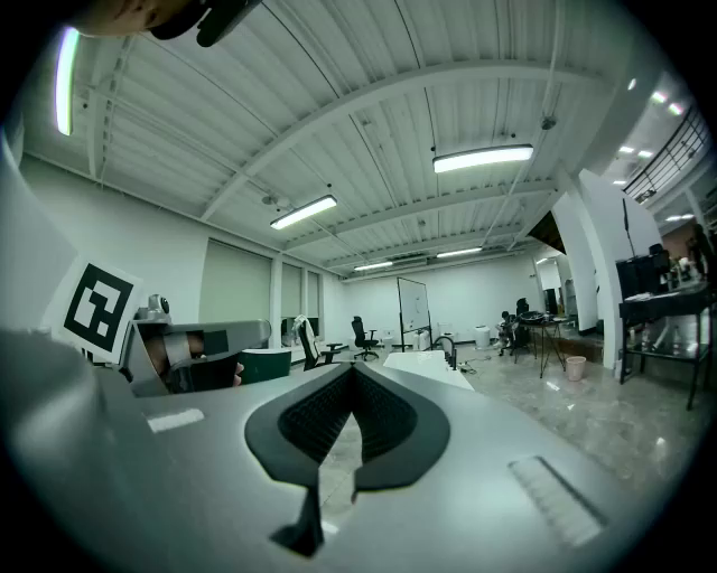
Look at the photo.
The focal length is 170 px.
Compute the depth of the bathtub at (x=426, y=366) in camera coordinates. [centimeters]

Roughly 170.2 cm from the viewpoint.

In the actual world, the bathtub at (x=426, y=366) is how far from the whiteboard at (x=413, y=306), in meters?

Best guess: 1.252 m.

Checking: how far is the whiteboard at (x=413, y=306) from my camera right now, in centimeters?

About 281.7 cm.

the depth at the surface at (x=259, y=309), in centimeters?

Looks like 335.4 cm.

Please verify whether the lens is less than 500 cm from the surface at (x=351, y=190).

yes

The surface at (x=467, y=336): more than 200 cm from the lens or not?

yes

